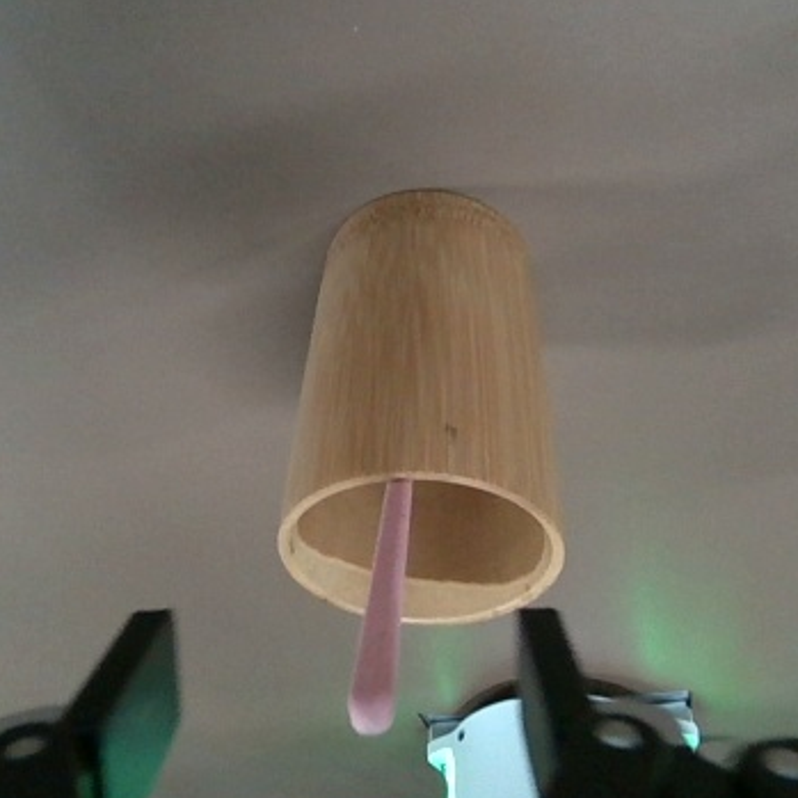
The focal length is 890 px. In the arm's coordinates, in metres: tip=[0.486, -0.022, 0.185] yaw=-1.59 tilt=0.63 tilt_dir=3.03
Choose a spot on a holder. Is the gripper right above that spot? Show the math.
Holder: pixel (424, 417)
Going straight down, the gripper lands at: (403, 119)
Error right in the picture ≈ 0.012 m
Error up in the picture ≈ -0.034 m
Picture right, in the arm's axes = (cos(yaw), sin(yaw)) = (cos(-1.59), sin(-1.59)) = (-0.019, -1.000)
Picture up, in the arm's axes = (-sin(yaw), cos(yaw)) = (1.000, -0.019)
Move = error right * picture right + error up * picture up = 0.012 * (-0.019, -1.000) + (-0.034) * (1.000, -0.019) = (-0.034, -0.011) m
New position = tip + move = (0.486, -0.022) + (-0.034, -0.011) = (0.452, -0.033) m
Length of the move = sqrt((-0.034)^2 + (-0.011)^2) = 0.036 m
Lined up (within 0.02 m)? 0.036 >= 0.02, so no
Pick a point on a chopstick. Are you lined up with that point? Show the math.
Chopstick: pixel (380, 609)
Going straight down, the gripper lands at: (403, 119)
Error right in the picture ≈ 0.003 m
Error up in the picture ≈ -0.025 m
Picture right, in the arm's axes = (cos(yaw), sin(yaw)) = (cos(-1.59), sin(-1.59)) = (-0.019, -1.000)
Picture up, in the arm's axes = (-sin(yaw), cos(yaw)) = (1.000, -0.019)
Move = error right * picture right + error up * picture up = 0.003 * (-0.019, -1.000) + (-0.025) * (1.000, -0.019) = (-0.025, -0.003) m
New position = tip + move = (0.486, -0.022) + (-0.025, -0.003) = (0.461, -0.025) m
Length of the move = sqrt((-0.025)^2 + (-0.003)^2) = 0.025 m
Lined up (within 0.02 m)? 0.025 >= 0.02, so no
